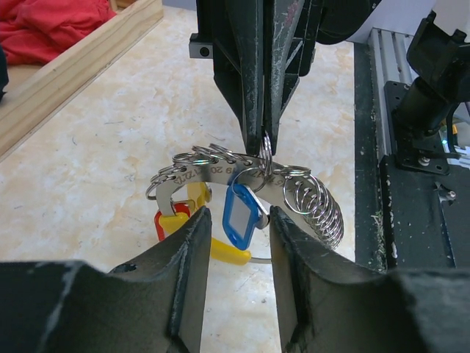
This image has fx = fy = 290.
What's the fingertip-to-target distance if the target is the blue key @ 245,215?
0.6 centimeters

